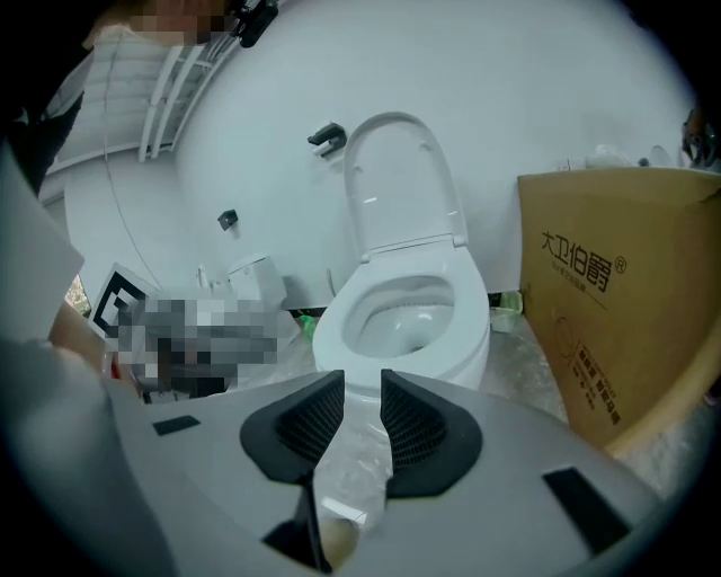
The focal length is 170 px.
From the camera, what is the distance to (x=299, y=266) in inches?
46.63

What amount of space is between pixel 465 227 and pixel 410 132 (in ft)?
1.258

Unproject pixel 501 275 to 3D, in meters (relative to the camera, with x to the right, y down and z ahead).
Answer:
(0.719, -0.066, 0.734)

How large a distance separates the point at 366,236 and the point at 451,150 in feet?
1.792

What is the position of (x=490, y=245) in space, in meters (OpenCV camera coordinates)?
(0.620, -0.208, 0.698)

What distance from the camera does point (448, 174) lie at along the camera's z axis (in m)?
0.440

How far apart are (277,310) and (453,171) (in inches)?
49.44

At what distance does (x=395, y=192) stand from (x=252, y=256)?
90.9cm

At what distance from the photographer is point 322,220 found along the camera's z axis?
953 millimetres

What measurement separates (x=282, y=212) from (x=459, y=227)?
1.043 metres

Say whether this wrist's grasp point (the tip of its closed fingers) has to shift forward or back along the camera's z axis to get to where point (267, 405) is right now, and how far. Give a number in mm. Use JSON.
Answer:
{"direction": "back", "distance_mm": 45}

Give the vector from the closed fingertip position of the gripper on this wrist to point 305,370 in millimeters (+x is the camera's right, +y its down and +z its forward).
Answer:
(-300, 397, 758)

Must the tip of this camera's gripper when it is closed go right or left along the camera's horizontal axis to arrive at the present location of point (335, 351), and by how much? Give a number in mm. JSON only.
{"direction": "left", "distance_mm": 35}

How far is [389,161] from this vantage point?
524 mm

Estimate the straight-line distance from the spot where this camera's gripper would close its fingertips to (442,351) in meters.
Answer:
0.146

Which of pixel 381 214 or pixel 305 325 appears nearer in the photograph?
pixel 381 214

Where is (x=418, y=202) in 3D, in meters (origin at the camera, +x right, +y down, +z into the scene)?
(0.194, -0.294, 0.533)

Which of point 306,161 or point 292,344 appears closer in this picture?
point 306,161

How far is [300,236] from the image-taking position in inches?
41.79

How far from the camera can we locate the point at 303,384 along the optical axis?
0.084 m

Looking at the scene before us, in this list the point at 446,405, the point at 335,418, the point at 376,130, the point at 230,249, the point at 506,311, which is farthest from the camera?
the point at 230,249

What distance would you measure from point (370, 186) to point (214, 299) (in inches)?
62.07

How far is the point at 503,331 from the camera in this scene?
0.650 meters

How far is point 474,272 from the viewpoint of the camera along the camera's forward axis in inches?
13.26

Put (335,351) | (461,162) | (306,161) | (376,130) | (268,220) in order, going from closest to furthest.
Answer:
1. (335,351)
2. (376,130)
3. (461,162)
4. (306,161)
5. (268,220)

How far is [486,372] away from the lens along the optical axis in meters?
0.549
